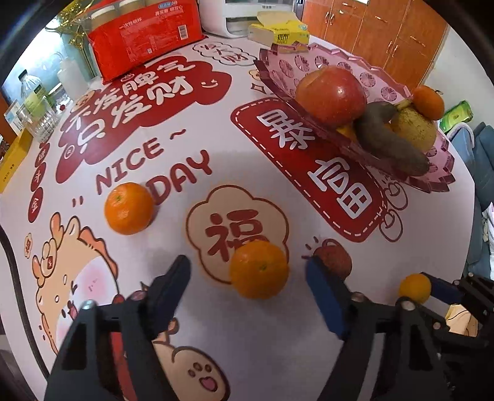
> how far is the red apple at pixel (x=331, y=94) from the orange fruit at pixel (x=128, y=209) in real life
7.2 inches
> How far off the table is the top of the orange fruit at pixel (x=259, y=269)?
1.4 inches
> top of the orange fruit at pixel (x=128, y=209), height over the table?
1.4 inches
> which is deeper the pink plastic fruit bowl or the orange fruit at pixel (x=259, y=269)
The pink plastic fruit bowl
